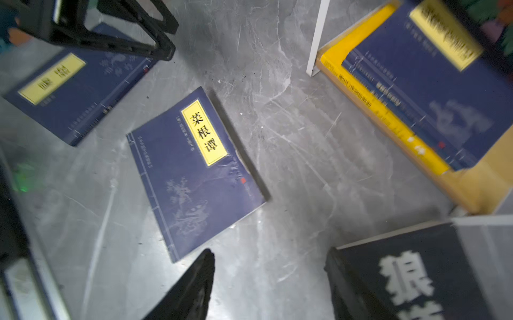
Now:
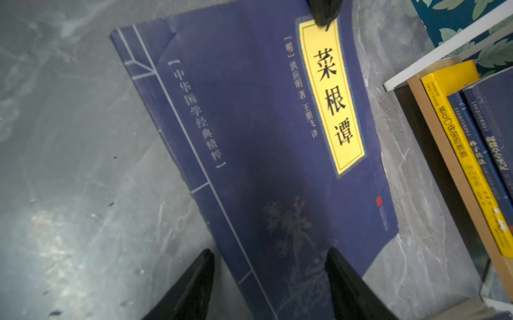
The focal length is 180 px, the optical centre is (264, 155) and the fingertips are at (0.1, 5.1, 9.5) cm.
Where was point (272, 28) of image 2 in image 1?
[170, 117]
